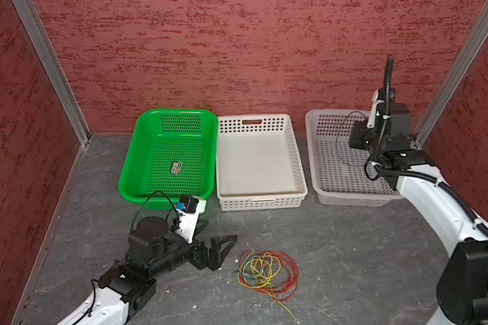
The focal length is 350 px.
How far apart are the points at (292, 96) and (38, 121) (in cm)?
77.0
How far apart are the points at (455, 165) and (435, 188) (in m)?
0.63
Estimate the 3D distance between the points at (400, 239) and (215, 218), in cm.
53.0
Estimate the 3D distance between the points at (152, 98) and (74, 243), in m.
0.51
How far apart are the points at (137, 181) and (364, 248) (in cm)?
69.5
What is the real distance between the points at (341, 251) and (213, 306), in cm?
37.5
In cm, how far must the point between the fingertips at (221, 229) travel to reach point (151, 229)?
20.8
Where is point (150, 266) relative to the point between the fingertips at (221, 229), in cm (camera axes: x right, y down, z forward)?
-11.9, 3.5, -17.4
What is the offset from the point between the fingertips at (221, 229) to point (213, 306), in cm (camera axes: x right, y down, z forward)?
-2.2, 20.3, 6.8
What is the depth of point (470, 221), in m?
0.51
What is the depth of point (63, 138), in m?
1.15
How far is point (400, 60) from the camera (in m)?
1.06
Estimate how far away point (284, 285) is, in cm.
89.6
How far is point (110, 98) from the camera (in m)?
1.17
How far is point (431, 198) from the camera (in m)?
0.57
